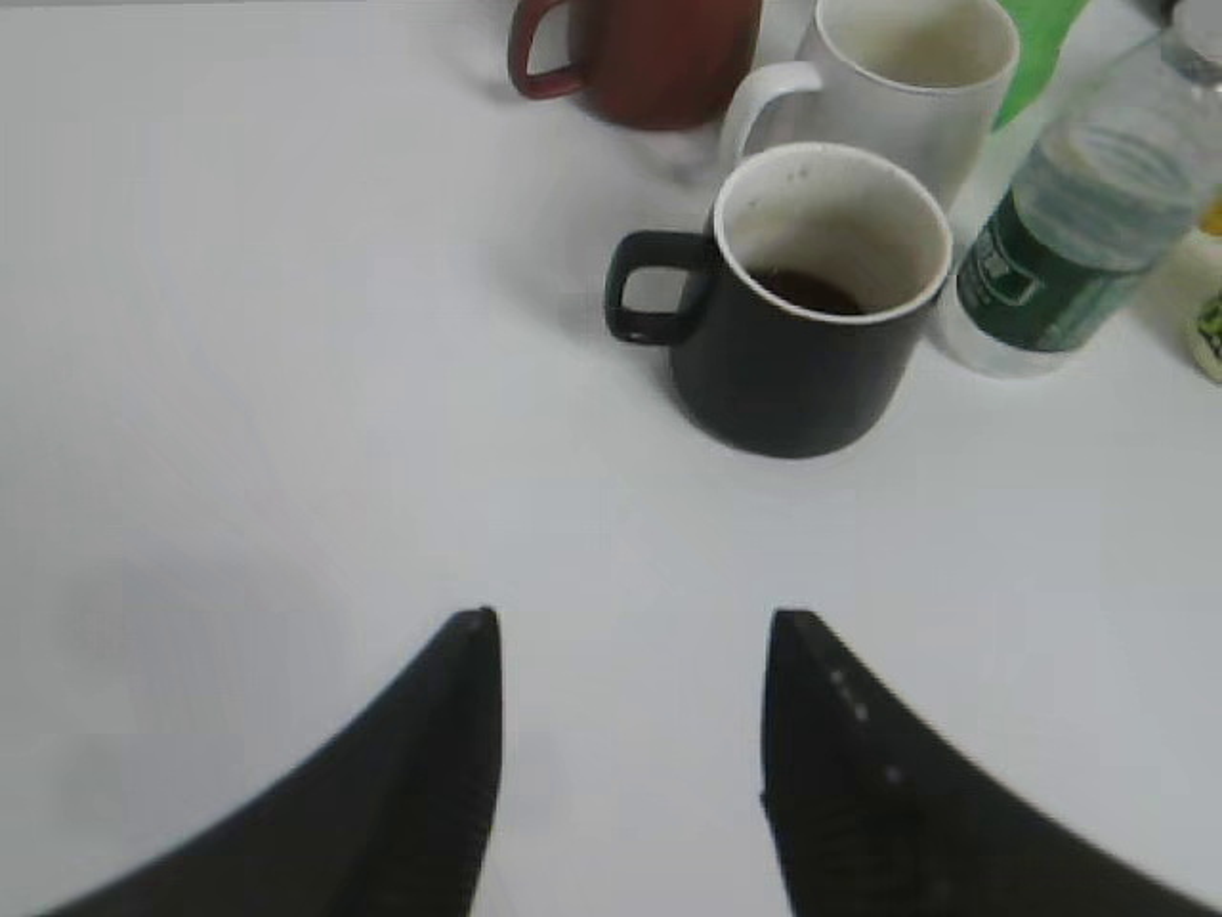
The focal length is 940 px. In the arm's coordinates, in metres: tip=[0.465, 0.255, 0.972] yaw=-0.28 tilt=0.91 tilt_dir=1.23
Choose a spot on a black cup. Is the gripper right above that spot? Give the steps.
Black cup: pixel (787, 381)
Spot straight below the gripper: (571, 870)
Gap right in the picture ≈ 0.069 m
Gap up in the picture ≈ 0.150 m
Picture right, in the arm's axes = (cos(yaw), sin(yaw)) = (cos(-0.28), sin(-0.28)) = (0.961, -0.276)
Picture up, in the arm's axes = (-sin(yaw), cos(yaw)) = (0.276, 0.961)
Move = gap right × picture right + gap up × picture up = 0.069 × (0.961, -0.276) + 0.150 × (0.276, 0.961) = (0.108, 0.125) m
Goal = tip + move = (0.465, 0.255) + (0.108, 0.125) = (0.573, 0.380) m
Length of the move = √(0.108² + 0.125²) = 0.165 m
Lined up (within 0.02 m)? 0.165 ≥ 0.02, so no
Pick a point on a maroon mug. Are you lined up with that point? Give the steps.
Maroon mug: pixel (659, 65)
Spot straight below the gripper: (571, 870)
Gap right in the picture ≈ 0.028 m
Gap up in the picture ≈ 0.321 m
Picture right, in the arm's axes = (cos(yaw), sin(yaw)) = (cos(-0.28), sin(-0.28)) = (0.961, -0.276)
Picture up, in the arm's axes = (-sin(yaw), cos(yaw)) = (0.276, 0.961)
Move = gap right × picture right + gap up × picture up = 0.028 × (0.961, -0.276) + 0.321 × (0.276, 0.961) = (0.116, 0.301) m
Goal = tip + move = (0.465, 0.255) + (0.116, 0.301) = (0.581, 0.556) m
Length of the move = √(0.116² + 0.301²) = 0.323 m
Lined up (within 0.02 m)? 0.323 ≥ 0.02, so no
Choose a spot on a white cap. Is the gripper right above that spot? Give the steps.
White cap: pixel (1207, 29)
Spot straight below the gripper: (571, 870)
Gap right in the picture ≈ 0.168 m
Gap up in the picture ≈ 0.203 m
Picture right, in the arm's axes = (cos(yaw), sin(yaw)) = (cos(-0.28), sin(-0.28)) = (0.961, -0.276)
Picture up, in the arm's axes = (-sin(yaw), cos(yaw)) = (0.276, 0.961)
Move = gap right × picture right + gap up × picture up = 0.168 × (0.961, -0.276) + 0.203 × (0.276, 0.961) = (0.217, 0.149) m
Goal = tip + move = (0.465, 0.255) + (0.217, 0.149) = (0.682, 0.404) m
Length of the move = √(0.217² + 0.149²) = 0.263 m
Lined up (within 0.02 m)? 0.263 ≥ 0.02, so no
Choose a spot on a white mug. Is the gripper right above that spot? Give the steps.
White mug: pixel (923, 56)
Spot straight below the gripper: (571, 870)
Gap right in the picture ≈ 0.142 m
Gap up in the picture ≈ 0.319 m
Picture right, in the arm's axes = (cos(yaw), sin(yaw)) = (cos(-0.28), sin(-0.28)) = (0.961, -0.276)
Picture up, in the arm's axes = (-sin(yaw), cos(yaw)) = (0.276, 0.961)
Move = gap right × picture right + gap up × picture up = 0.142 × (0.961, -0.276) + 0.319 × (0.276, 0.961) = (0.225, 0.267) m
Goal = tip + move = (0.465, 0.255) + (0.225, 0.267) = (0.690, 0.522) m
Length of the move = √(0.225² + 0.267²) = 0.349 m
Lined up (within 0.02 m)? 0.349 ≥ 0.02, so no
